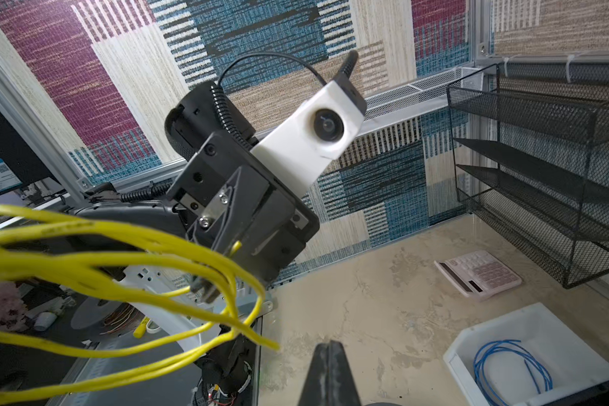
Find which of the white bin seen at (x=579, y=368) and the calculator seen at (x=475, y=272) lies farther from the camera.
calculator
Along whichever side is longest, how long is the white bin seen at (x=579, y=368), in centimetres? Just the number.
18.5
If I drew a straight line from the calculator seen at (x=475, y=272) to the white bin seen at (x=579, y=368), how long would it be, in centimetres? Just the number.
23.1
